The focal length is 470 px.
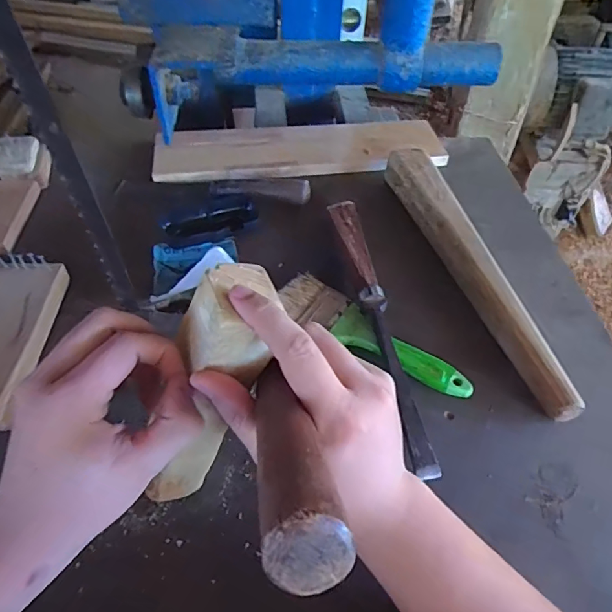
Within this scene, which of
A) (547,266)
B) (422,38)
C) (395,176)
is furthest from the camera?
(395,176)

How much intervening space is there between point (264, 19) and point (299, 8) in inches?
17.99

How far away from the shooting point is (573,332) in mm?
451

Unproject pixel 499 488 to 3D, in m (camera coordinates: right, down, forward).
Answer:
(0.147, 0.139, 0.360)

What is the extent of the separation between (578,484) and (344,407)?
0.820ft

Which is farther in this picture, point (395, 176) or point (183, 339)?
point (395, 176)

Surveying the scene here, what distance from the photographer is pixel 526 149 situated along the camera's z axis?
1.315m

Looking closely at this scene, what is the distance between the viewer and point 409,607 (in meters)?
0.253

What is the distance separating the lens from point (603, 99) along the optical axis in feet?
3.758

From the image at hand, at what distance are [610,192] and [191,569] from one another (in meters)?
1.925

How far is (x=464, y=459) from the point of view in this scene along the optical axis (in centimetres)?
36.9

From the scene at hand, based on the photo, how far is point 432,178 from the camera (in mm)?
547

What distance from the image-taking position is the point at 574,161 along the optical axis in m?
1.259

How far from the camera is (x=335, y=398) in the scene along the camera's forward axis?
0.759 ft

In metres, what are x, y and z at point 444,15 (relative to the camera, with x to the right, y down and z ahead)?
(0.681, -1.430, 2.329)

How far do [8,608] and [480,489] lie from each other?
0.305 metres

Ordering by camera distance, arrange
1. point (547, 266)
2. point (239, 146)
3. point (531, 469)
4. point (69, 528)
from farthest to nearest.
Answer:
point (239, 146) → point (547, 266) → point (531, 469) → point (69, 528)

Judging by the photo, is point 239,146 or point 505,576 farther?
point 239,146

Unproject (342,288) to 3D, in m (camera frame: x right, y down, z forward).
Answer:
(0.037, -0.018, 0.472)

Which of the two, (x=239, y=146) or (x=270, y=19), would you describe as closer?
(x=270, y=19)

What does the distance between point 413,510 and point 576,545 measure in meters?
0.158

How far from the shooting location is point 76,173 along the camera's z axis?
326mm

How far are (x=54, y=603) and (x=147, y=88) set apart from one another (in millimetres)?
324
